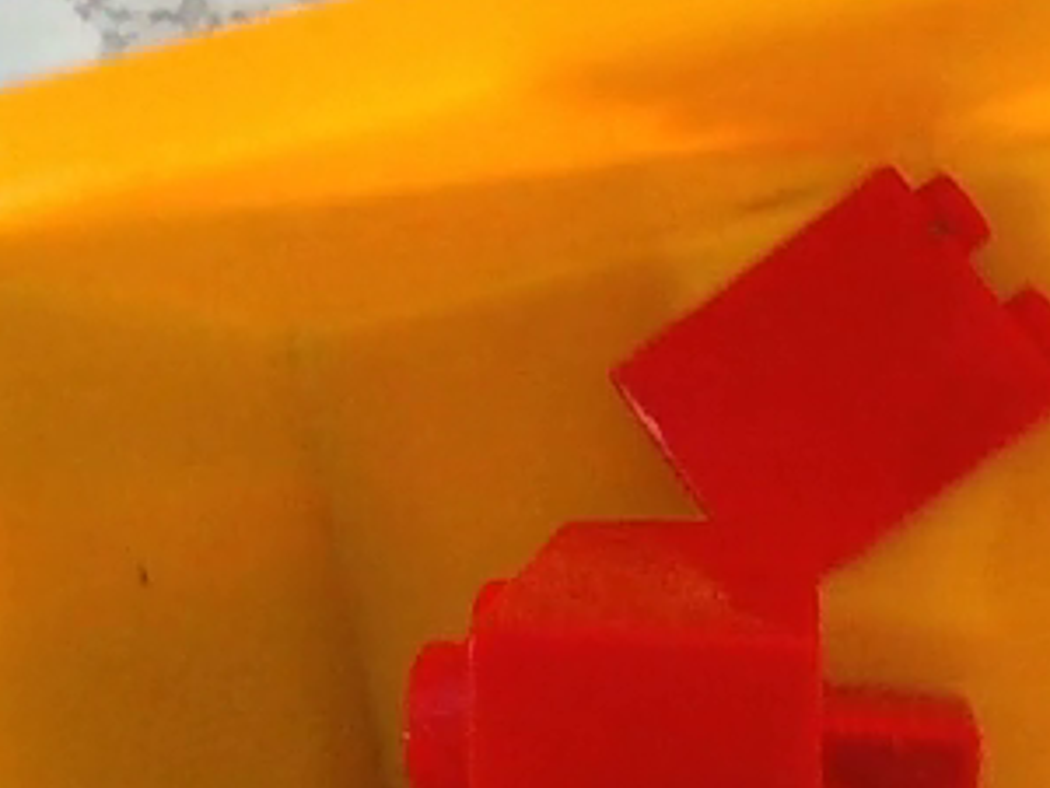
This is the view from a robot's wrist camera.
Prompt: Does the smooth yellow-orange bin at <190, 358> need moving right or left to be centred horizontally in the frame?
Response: Right.

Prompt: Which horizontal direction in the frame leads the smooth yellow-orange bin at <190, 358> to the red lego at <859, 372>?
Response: Right.

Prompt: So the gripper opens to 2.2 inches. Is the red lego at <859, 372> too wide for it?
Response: Nope.

